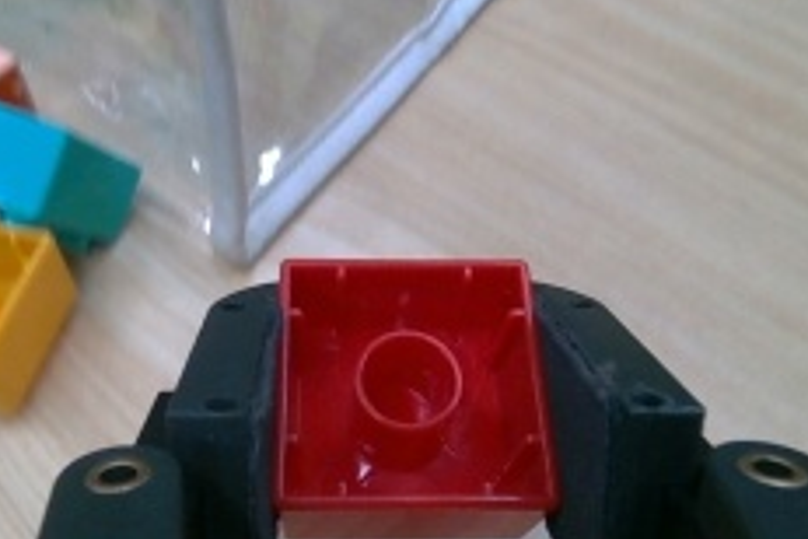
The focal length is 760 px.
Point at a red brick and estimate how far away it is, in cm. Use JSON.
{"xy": [414, 400], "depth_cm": 9.8}
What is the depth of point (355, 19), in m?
0.229
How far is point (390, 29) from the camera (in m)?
0.226
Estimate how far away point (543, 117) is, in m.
0.205
